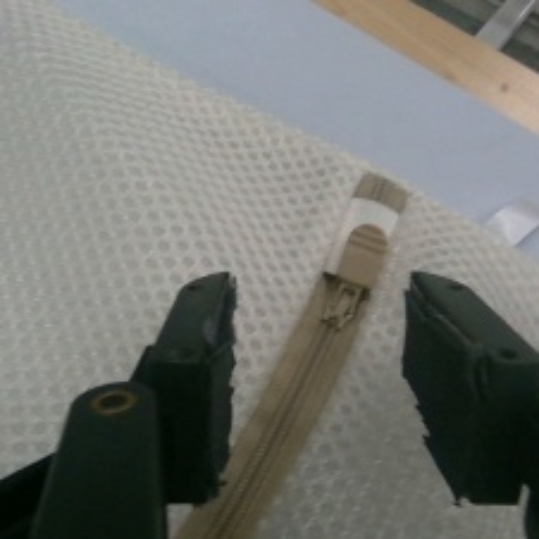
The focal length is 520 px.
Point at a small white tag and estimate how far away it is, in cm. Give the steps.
Pixel: (513, 220)
Opposite edges: (500, 207), (527, 234)
Span in the image = sqrt((527 - 500)^2 + (234 - 207)^2) = 38 px
True span: about 1.1 cm
Depth = focal length * true span / span in the image = 520 * 1.1 / 38 = 15.1 cm
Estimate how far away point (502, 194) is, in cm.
15.7
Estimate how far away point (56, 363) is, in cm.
11.2
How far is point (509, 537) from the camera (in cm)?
9.3
